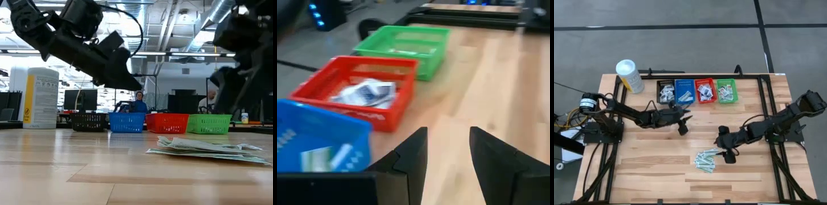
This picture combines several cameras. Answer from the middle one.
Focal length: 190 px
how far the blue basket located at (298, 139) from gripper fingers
It measures 250mm.
